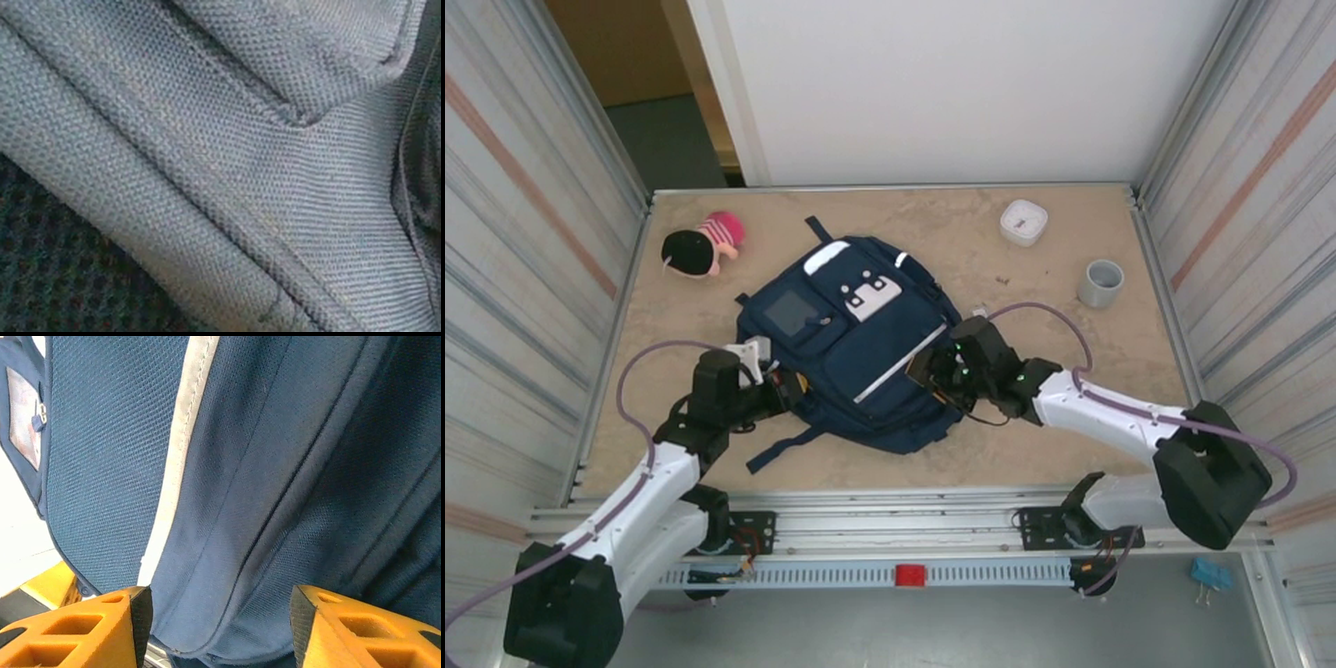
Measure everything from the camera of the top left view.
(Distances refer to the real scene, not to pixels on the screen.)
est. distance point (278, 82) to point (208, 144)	1.5 centimetres.
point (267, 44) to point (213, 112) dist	1.4 centimetres.
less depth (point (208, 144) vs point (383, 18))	Point (208, 144).
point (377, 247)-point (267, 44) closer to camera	Point (267, 44).
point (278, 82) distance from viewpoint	10.1 centimetres.
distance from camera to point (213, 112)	9.9 centimetres.
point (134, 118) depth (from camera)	8.8 centimetres.
